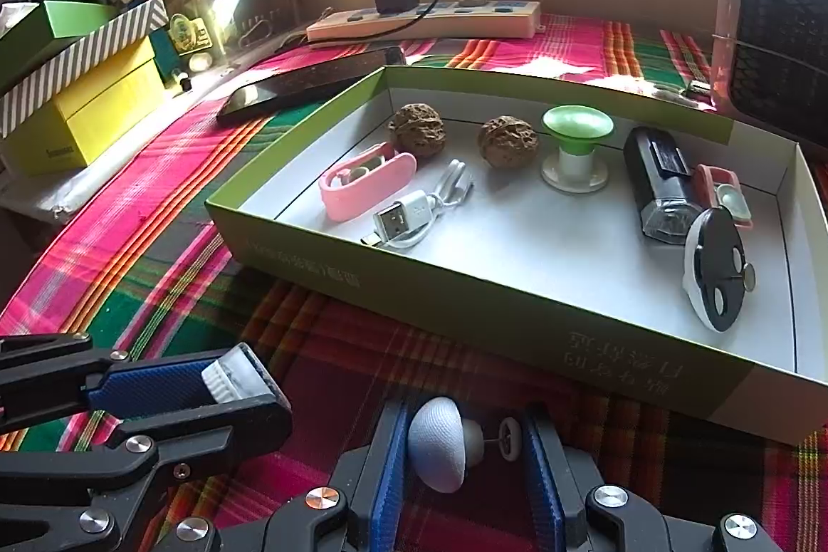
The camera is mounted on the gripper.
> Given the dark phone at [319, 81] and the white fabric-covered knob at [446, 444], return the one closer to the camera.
white fabric-covered knob
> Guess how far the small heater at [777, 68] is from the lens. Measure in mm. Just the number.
183
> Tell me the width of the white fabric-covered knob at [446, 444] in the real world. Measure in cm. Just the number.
1.8
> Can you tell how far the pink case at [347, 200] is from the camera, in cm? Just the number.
18.6
